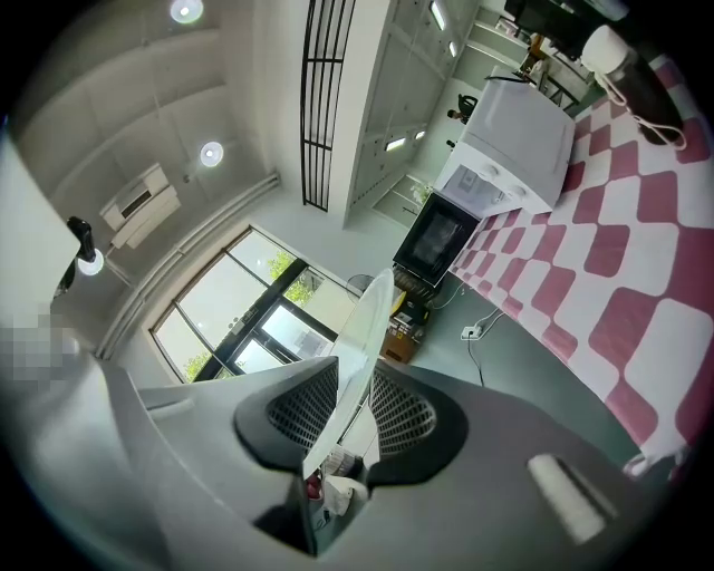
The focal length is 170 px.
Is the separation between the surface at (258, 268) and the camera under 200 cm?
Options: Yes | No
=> No
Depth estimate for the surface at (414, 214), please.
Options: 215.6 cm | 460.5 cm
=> 460.5 cm
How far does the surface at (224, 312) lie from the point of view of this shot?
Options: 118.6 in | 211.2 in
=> 118.6 in
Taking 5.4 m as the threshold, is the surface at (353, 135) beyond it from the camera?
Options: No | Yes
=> No
